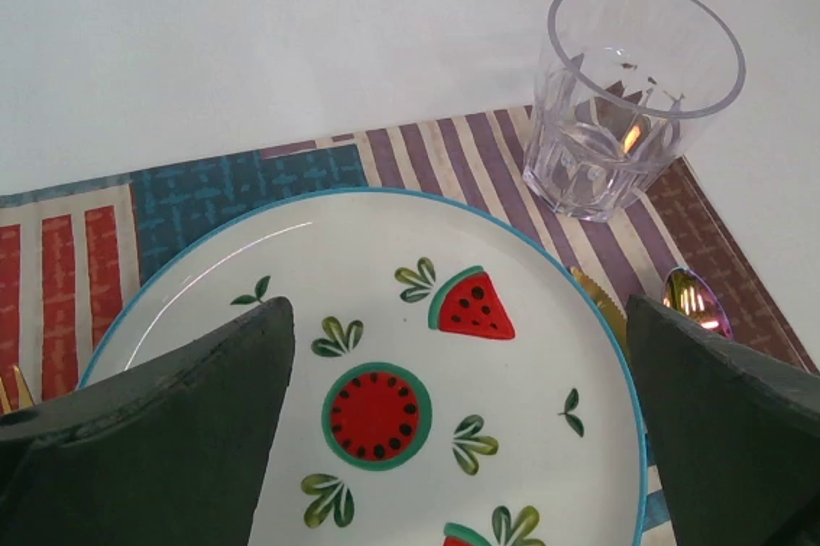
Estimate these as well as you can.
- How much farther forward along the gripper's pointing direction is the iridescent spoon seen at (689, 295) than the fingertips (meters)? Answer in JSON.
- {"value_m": 0.061}
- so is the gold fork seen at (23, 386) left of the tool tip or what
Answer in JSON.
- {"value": true}
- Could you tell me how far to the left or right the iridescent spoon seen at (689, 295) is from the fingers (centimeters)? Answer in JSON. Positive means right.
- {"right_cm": 10.2}
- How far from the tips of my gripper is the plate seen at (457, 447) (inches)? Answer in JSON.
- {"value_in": 3.6}
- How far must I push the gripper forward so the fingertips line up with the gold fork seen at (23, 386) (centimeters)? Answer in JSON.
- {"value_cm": 1.3}
